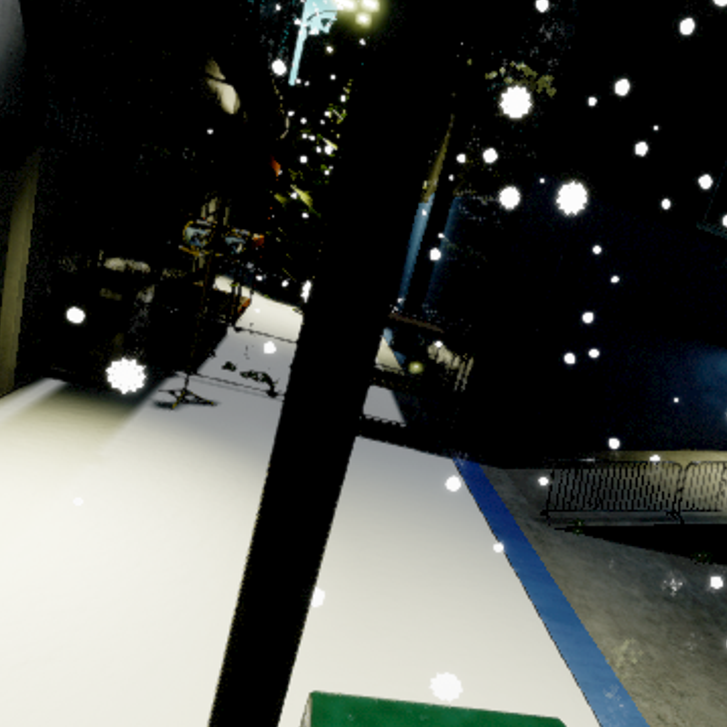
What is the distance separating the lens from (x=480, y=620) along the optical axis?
6149mm

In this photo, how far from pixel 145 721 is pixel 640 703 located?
412 cm

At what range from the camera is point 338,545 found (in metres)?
7.10

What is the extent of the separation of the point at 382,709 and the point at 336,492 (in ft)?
6.40

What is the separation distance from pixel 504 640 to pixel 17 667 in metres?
3.93

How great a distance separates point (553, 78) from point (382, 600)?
9.23 meters

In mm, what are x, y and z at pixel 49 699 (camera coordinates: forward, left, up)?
(4147, 1918, -2114)

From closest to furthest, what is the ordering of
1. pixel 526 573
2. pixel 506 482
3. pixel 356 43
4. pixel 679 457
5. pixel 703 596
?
pixel 526 573
pixel 703 596
pixel 506 482
pixel 679 457
pixel 356 43

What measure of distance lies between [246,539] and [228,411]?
4352mm

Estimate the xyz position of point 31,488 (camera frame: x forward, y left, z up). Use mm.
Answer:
(6851, 3173, -1287)

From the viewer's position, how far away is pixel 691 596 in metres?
7.87

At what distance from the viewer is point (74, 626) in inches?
192

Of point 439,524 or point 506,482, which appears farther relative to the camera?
point 506,482

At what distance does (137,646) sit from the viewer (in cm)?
479

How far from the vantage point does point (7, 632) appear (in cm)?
469

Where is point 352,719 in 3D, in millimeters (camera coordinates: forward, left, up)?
(2872, 49, -1666)

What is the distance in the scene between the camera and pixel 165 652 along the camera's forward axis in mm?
4788

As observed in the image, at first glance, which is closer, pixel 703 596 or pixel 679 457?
pixel 703 596

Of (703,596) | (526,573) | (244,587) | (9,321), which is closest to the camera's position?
(244,587)

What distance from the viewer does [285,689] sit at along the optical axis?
1697 mm

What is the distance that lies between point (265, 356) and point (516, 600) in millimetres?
10125

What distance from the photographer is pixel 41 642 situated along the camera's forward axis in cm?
464

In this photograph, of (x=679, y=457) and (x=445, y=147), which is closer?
(x=679, y=457)
